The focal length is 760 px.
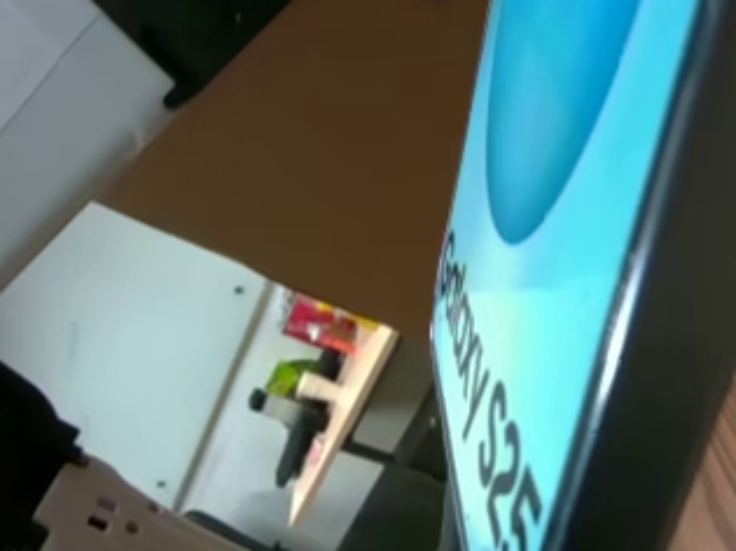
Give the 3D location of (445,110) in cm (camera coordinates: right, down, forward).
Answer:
(8.1, -16.6, 77.7)

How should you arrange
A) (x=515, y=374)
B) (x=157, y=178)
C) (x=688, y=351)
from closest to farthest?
(x=688, y=351) < (x=515, y=374) < (x=157, y=178)

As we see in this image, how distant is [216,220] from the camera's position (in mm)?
811

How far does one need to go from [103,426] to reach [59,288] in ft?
1.643

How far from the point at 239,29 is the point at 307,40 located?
541 mm

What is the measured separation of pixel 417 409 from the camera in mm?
2567

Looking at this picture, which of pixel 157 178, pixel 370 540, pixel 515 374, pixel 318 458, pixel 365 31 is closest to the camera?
pixel 515 374

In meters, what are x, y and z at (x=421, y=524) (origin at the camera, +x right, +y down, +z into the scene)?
(0.204, 0.926, 2.757)

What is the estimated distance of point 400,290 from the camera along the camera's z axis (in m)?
0.863

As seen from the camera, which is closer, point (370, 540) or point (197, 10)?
point (197, 10)

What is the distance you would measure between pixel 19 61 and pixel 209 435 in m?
2.575

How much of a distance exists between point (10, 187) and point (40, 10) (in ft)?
0.175

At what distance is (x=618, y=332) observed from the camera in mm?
44

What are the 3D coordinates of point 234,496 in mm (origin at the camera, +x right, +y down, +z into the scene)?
(-474, 804, 2777)

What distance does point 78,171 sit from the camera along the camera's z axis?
24.2 centimetres

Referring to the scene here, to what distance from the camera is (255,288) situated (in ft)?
8.292

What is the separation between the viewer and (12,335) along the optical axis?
254.0cm

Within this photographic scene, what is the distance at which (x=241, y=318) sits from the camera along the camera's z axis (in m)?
2.556

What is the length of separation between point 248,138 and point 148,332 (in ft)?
6.253

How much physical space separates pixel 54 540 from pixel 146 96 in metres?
0.179

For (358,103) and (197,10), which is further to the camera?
(358,103)

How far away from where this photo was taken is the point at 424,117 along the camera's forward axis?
2.554 ft

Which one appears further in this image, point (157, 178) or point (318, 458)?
point (318, 458)
